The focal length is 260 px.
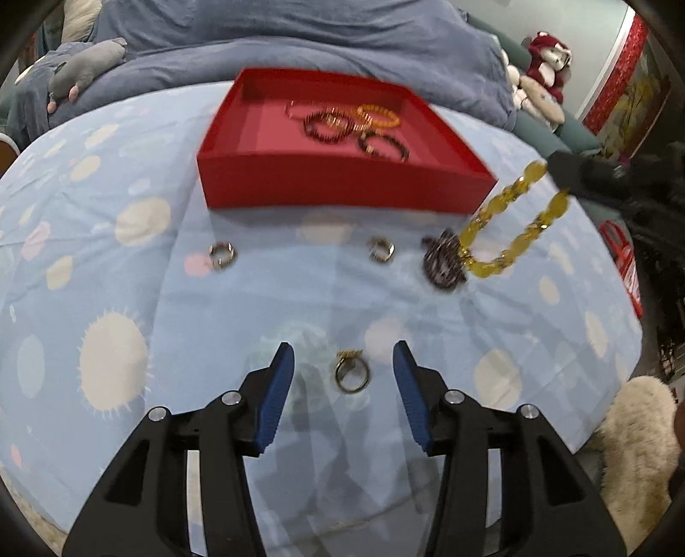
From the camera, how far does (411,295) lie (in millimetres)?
173

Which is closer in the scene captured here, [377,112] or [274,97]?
[274,97]

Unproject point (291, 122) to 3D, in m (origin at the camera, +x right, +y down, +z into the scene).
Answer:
(-0.060, -0.183, 0.266)

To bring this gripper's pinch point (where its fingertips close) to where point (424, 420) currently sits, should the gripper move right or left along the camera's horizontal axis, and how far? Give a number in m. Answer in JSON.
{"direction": "right", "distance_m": 0.025}

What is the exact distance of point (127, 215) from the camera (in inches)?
6.15

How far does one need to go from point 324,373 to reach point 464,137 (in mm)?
427

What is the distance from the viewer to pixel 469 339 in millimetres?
164

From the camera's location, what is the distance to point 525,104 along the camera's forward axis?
1.118 metres

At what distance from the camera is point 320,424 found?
120 millimetres

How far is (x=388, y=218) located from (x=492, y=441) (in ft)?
0.580

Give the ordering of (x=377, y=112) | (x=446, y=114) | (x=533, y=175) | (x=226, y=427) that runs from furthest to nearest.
1. (x=446, y=114)
2. (x=377, y=112)
3. (x=533, y=175)
4. (x=226, y=427)

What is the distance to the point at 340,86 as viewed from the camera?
0.300 meters

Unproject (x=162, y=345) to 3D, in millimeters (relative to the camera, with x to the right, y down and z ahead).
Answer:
(-102, 38, 120)

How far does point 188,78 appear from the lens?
1.740 feet

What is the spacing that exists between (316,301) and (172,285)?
9.3cm

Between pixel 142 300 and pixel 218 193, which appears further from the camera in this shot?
pixel 218 193

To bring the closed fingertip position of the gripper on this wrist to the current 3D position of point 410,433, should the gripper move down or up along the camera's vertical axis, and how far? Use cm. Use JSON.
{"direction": "down", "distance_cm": 5.2}

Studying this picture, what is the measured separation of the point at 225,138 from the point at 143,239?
119 millimetres

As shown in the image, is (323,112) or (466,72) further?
(466,72)

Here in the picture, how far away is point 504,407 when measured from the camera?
0.141 metres

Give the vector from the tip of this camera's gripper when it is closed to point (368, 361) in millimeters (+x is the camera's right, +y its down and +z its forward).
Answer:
(15, 12, 13)

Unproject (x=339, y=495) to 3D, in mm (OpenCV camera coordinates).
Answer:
(-2, 111, 100)

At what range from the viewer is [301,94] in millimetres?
299

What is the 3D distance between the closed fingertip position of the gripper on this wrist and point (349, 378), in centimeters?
2.1

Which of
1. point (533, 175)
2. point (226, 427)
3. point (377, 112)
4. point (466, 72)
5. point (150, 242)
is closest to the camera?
point (226, 427)

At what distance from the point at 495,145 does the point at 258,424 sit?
0.543 meters

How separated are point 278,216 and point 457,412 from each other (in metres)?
0.167
